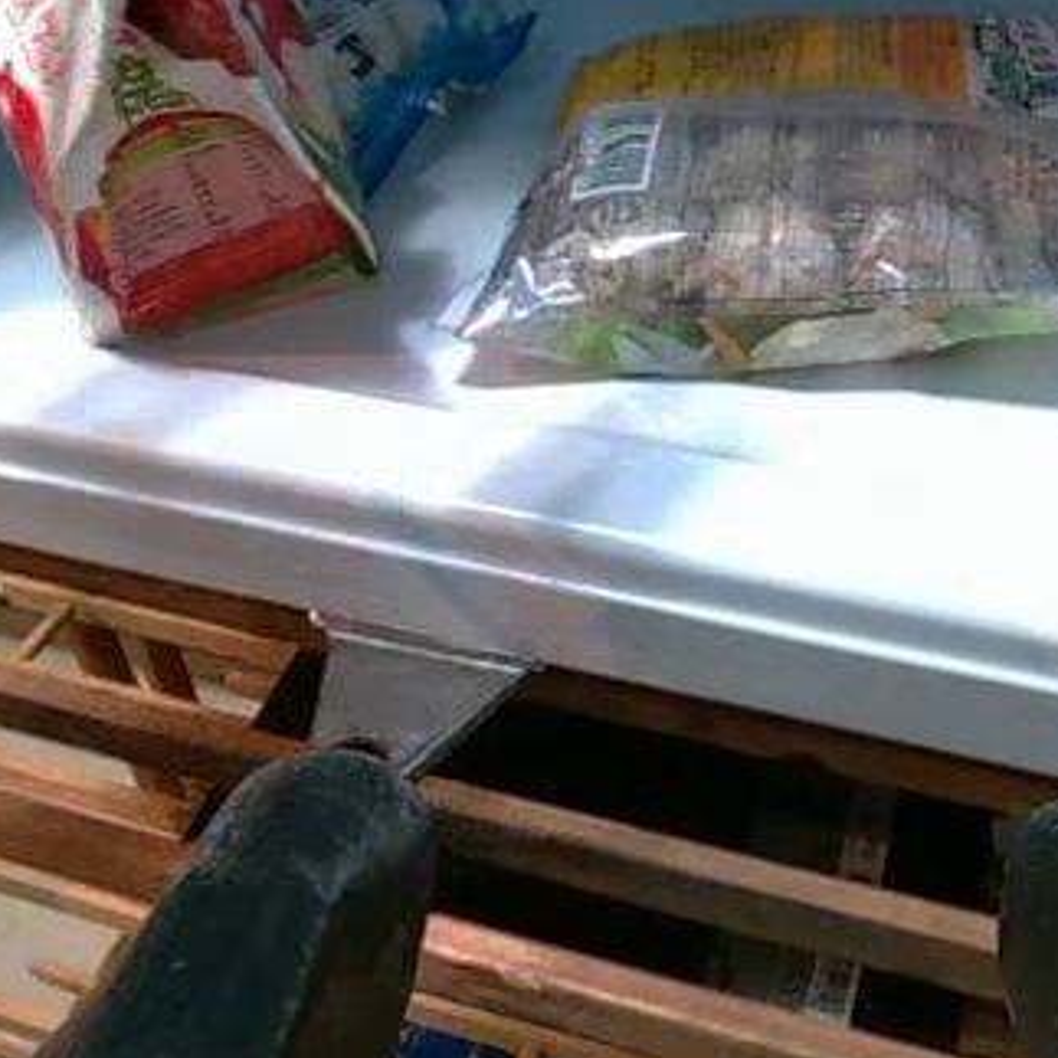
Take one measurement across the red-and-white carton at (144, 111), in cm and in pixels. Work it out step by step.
Real size ~ 7.0 cm
Edge pixels: (8, 148), (328, 63)
Size in the image = sqrt((328 - 8)**2 + (148 - 63)**2) = 331 px
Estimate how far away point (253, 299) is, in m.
0.291
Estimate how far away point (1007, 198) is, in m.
0.262
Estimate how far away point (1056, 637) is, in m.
0.220
